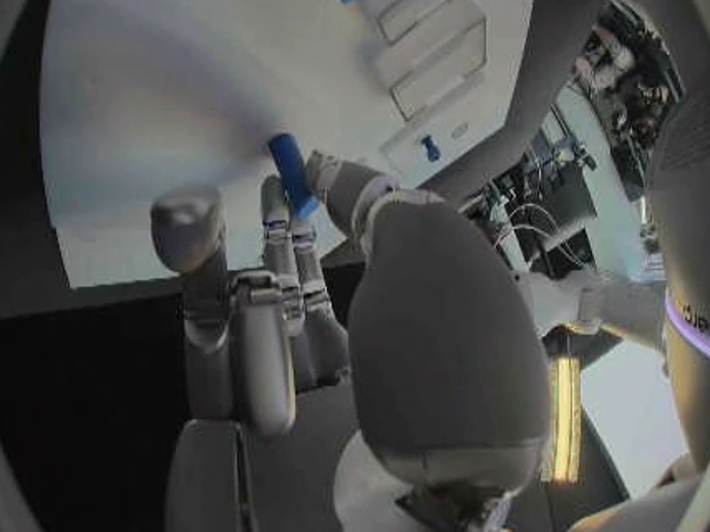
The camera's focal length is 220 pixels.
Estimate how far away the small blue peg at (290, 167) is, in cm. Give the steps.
Physical size ≈ 4.1 cm
Edge pixels: (279, 135), (307, 213)
Apparent size = √((307 - 279)² + (213 - 135)²) = 83 px
Distance from the camera = focal length · physical size / apparent size = 220 · 4.1 / 83 = 10.9 cm
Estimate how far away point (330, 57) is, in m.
0.10
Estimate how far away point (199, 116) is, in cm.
8.5
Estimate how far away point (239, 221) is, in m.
0.18
